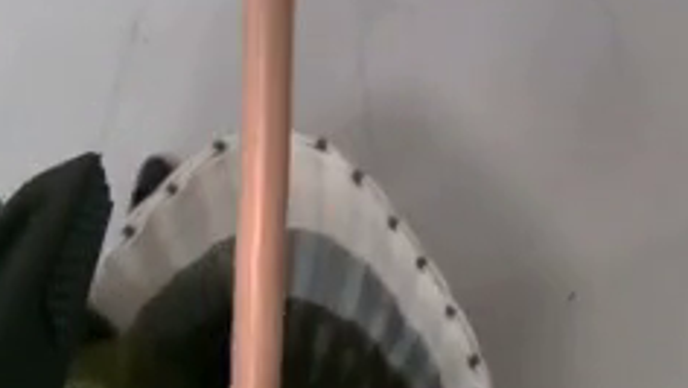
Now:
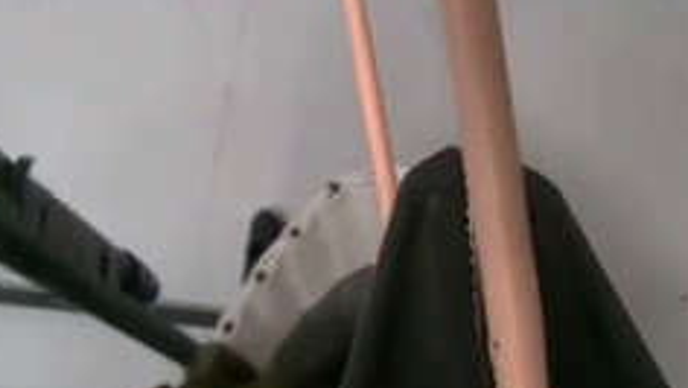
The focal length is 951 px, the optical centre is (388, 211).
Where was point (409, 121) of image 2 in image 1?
[318, 90]
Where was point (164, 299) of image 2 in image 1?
hidden
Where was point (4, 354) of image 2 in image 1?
out of view
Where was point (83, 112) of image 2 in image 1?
out of view
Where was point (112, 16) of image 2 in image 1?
out of view
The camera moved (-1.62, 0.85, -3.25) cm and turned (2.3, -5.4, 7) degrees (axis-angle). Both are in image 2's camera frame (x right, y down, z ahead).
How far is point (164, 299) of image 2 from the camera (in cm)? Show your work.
Match in image 1: hidden, so can't triangulate
Depth ≈ 113.7 cm
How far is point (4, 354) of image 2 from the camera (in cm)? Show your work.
Match in image 1: out of view, so can't triangulate
Depth ≈ 111.7 cm
